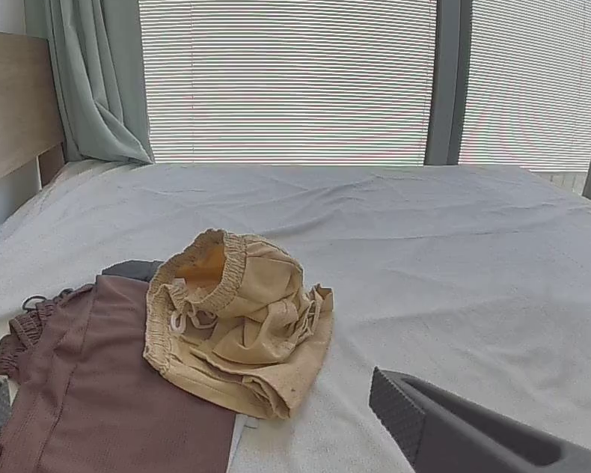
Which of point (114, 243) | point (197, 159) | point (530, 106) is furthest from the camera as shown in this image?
point (530, 106)

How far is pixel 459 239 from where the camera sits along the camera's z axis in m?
0.946

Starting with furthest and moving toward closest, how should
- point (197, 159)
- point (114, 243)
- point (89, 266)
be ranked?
point (197, 159) > point (114, 243) > point (89, 266)

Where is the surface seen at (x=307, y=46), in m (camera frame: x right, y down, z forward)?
(0.076, -0.743, 1.446)

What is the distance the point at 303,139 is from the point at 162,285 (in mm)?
1213

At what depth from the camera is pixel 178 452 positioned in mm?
340

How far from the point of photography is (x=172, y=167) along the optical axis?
4.377 feet

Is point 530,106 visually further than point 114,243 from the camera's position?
Yes

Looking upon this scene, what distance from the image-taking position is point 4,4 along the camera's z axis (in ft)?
2.717

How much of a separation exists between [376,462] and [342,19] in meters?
1.518

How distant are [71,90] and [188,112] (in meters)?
0.458

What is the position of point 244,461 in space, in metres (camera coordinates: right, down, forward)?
(-0.042, 0.235, 0.380)

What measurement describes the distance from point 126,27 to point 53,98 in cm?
37.0

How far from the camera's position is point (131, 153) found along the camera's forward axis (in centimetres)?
126.5

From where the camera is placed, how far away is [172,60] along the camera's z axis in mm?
1301

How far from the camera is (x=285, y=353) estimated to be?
48.0 cm

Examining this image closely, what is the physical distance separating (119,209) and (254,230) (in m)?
0.357

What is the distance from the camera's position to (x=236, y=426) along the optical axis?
0.409 meters

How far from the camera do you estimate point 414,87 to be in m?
1.659

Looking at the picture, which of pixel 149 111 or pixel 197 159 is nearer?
pixel 149 111

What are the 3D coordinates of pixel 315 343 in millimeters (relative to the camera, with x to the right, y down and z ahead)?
(31, 149, 551)

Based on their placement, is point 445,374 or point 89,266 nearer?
point 445,374

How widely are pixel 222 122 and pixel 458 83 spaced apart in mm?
1010
